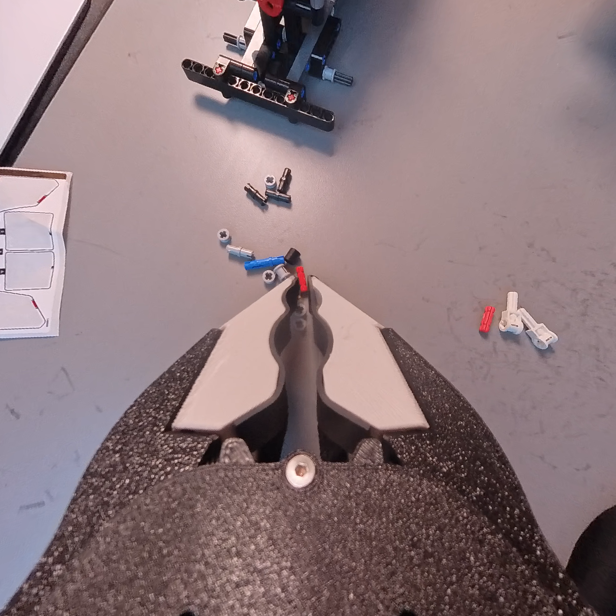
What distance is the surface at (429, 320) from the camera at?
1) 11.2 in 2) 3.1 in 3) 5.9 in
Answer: 3
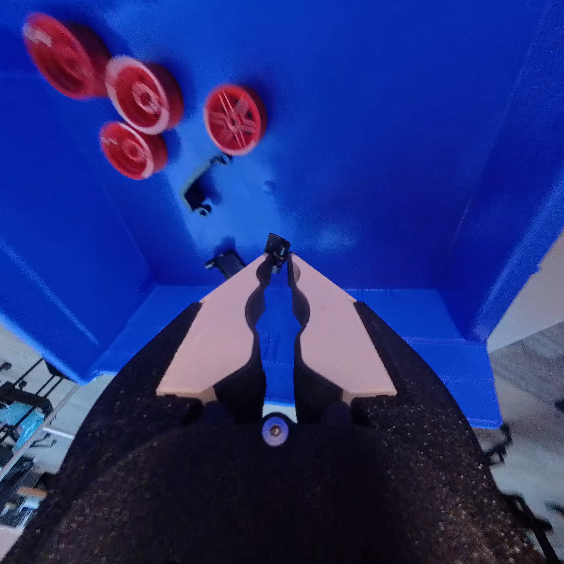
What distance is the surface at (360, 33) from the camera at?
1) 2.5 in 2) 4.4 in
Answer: 2
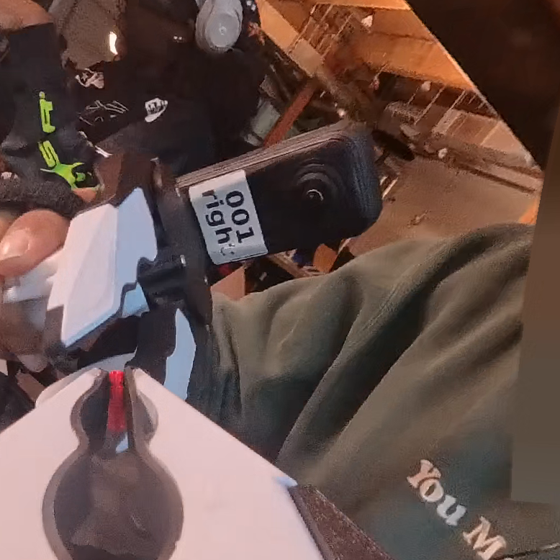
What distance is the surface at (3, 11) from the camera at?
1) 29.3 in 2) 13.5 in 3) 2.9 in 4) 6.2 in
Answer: 1
